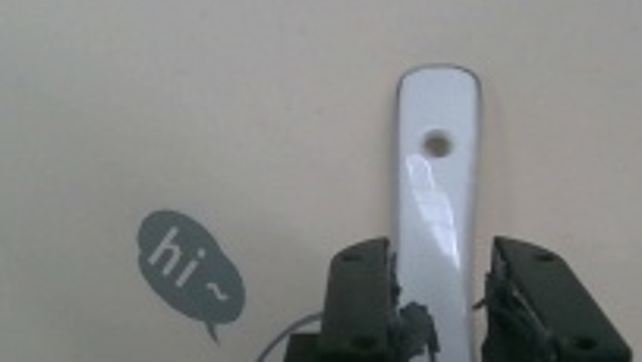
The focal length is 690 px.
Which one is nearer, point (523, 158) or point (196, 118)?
point (523, 158)

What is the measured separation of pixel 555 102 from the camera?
0.476 feet

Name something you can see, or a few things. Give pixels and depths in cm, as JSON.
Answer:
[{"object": "white spoon", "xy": [435, 294], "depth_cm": 12.5}]

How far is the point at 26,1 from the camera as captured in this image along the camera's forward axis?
0.186 metres

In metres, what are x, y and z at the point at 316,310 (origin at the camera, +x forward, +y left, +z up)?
(0.148, 0.001, -0.028)

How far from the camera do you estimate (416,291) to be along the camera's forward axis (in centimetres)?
12.6

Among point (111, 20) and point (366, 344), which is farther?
point (111, 20)

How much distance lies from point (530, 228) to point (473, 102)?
3.0 cm

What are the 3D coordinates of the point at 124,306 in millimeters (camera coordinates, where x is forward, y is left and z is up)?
(161, 45, -30)

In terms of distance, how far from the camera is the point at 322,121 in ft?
0.519

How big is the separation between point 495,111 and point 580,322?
0.077 m

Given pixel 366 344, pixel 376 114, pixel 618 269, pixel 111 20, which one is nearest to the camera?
pixel 366 344

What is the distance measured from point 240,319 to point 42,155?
6.6 cm

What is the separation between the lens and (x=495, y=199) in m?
0.144

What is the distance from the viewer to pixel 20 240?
0.172 metres

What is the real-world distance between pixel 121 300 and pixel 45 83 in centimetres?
5.9

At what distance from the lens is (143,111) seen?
171 millimetres

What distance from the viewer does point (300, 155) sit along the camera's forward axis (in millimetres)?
158
